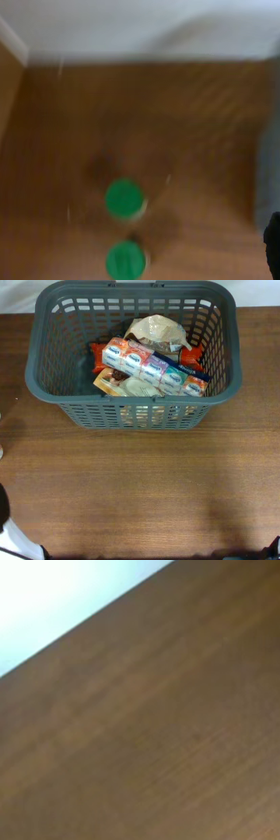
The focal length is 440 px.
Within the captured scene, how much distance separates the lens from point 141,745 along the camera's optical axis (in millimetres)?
528

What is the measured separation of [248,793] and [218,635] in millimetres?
202

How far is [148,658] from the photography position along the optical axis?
56.5cm

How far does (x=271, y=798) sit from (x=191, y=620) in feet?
0.811

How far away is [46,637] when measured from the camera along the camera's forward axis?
59.8cm

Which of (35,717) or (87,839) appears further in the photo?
(35,717)

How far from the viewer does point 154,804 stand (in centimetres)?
50.1

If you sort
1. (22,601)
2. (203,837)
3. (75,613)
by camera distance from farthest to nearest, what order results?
(75,613) > (22,601) > (203,837)

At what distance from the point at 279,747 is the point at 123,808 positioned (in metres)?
0.190

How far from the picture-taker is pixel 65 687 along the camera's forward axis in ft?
1.909

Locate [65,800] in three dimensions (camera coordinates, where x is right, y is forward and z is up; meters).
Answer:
(-0.083, 0.531, -0.117)

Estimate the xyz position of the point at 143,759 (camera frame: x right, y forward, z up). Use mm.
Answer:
(7, 522, -70)

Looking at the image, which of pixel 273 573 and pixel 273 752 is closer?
pixel 273 752

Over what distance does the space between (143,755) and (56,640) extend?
20.3 cm

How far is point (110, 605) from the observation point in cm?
60.7

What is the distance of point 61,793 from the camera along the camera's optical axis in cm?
53.6

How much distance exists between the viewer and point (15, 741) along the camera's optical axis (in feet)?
1.885

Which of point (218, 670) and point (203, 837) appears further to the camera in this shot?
point (218, 670)

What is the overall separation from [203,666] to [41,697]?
0.210 m

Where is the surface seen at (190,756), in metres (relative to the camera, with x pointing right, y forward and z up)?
(0.059, 0.508, -0.066)

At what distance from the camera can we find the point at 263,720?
19.62 inches

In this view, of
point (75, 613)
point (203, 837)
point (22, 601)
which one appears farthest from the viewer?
point (75, 613)

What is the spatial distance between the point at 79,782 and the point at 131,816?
7.7cm
